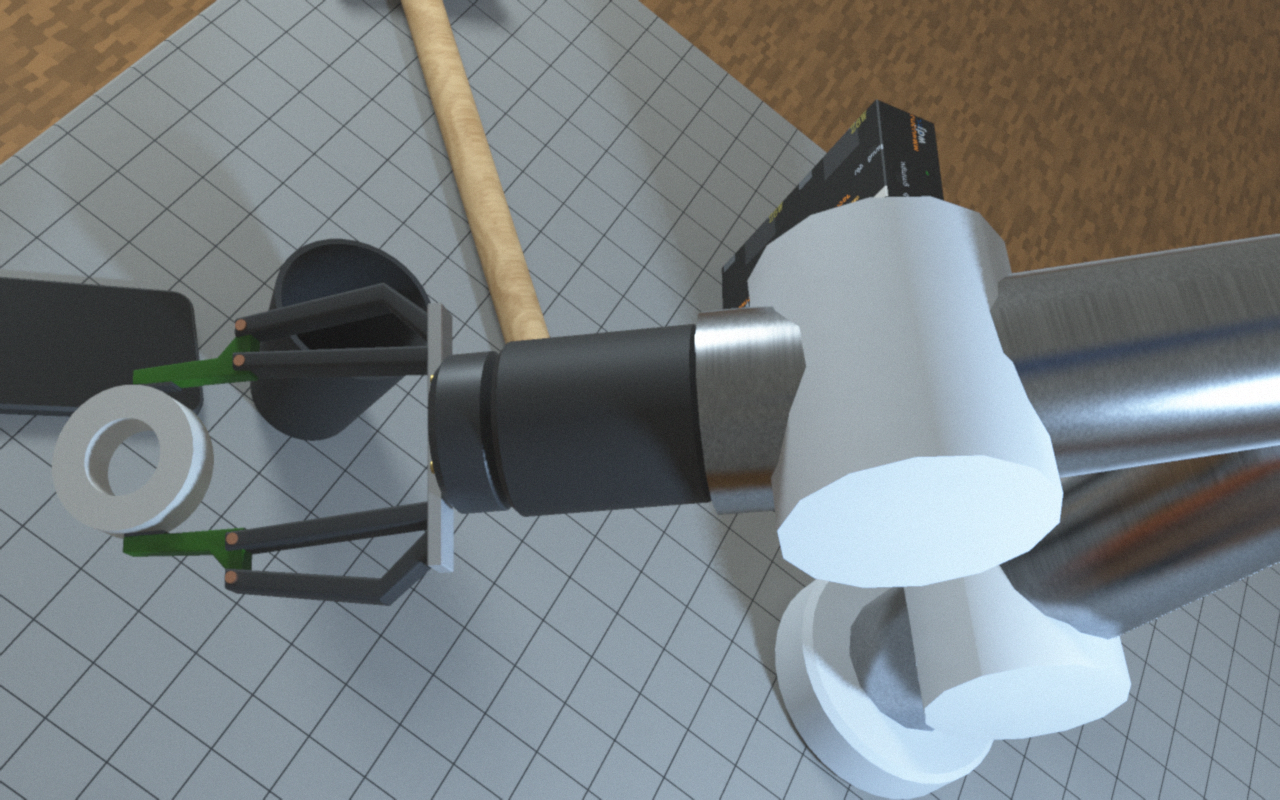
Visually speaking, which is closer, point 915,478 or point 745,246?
point 915,478

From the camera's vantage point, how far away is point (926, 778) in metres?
0.818

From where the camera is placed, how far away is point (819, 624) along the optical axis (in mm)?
834

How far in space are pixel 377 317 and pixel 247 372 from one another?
0.166 m

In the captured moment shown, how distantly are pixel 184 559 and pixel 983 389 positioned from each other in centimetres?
38.8

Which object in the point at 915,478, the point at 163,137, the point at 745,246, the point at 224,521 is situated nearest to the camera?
the point at 915,478

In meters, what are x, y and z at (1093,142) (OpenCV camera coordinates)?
(0.801, -0.455, 2.729)

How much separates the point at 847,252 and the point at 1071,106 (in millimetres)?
2356

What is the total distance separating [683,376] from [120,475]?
31.0 cm

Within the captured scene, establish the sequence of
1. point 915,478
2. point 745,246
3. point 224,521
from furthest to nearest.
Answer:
point 745,246 → point 224,521 → point 915,478

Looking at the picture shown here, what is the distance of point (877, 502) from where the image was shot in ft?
1.735

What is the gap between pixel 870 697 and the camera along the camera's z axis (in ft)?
2.704

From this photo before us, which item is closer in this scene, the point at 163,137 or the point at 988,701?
the point at 988,701

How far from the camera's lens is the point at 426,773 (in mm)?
721

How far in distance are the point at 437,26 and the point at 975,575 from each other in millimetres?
464

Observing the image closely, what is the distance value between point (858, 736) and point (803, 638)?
59mm

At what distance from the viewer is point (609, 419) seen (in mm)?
557

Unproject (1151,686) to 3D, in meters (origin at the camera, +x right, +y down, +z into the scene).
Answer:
(0.327, 0.183, 0.987)

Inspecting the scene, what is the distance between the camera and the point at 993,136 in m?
2.586

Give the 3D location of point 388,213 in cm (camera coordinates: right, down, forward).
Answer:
(-14.3, -10.6, 88.1)

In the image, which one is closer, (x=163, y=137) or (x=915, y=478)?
(x=915, y=478)

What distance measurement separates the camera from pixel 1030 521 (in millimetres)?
548

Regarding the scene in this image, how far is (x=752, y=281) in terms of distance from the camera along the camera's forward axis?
0.595 m
